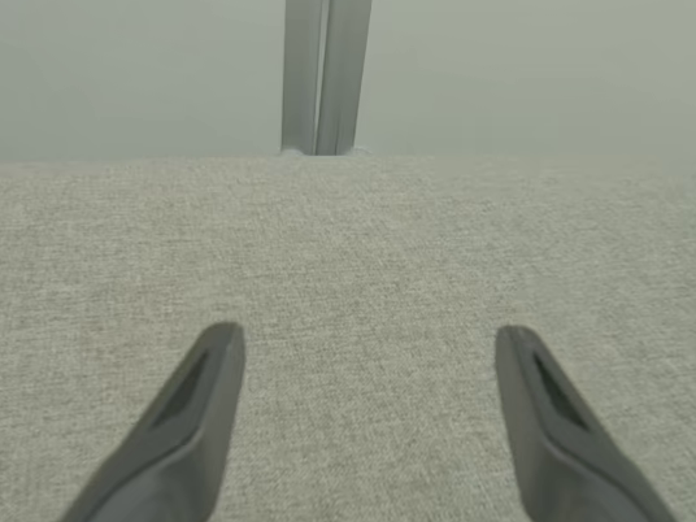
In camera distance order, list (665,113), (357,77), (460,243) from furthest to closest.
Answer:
(665,113) → (357,77) → (460,243)

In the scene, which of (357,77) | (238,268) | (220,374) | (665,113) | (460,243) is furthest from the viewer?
(665,113)

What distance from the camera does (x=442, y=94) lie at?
63.8 centimetres

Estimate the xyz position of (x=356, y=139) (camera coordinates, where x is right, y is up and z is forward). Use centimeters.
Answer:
(0.9, 12.1, 64.3)

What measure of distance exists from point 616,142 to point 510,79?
0.163 meters

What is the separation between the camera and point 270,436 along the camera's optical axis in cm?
15.5

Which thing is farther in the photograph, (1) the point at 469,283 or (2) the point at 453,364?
(1) the point at 469,283

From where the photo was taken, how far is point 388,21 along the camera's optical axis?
587 mm

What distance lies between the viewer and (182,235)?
0.235m

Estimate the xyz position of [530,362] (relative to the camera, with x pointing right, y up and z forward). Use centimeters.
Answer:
(2.7, -1.5, 9.3)

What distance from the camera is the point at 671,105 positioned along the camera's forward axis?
2.334ft

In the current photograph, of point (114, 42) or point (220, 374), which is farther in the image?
point (114, 42)

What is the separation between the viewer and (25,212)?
0.243m

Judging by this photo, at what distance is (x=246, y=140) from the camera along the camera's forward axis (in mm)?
614

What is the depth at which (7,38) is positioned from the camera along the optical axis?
518 millimetres

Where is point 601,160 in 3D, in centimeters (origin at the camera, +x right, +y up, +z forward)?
(14.4, 5.7, 36.3)

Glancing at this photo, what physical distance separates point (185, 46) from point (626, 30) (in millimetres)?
432

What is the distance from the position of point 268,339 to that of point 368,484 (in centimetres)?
5.8

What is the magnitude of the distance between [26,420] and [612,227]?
0.235 m

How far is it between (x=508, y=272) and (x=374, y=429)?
96 mm

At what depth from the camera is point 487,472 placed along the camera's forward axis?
0.500ft

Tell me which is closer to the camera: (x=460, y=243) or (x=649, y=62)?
(x=460, y=243)
